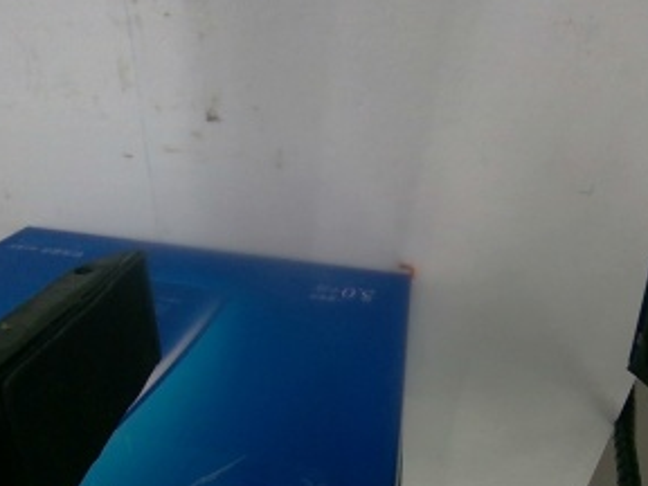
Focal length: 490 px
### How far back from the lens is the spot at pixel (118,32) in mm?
250mm

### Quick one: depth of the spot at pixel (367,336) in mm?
227mm

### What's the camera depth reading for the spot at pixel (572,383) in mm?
296mm

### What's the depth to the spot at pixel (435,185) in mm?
256mm

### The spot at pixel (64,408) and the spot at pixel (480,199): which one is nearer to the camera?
the spot at pixel (64,408)

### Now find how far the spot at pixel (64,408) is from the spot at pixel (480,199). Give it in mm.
225mm

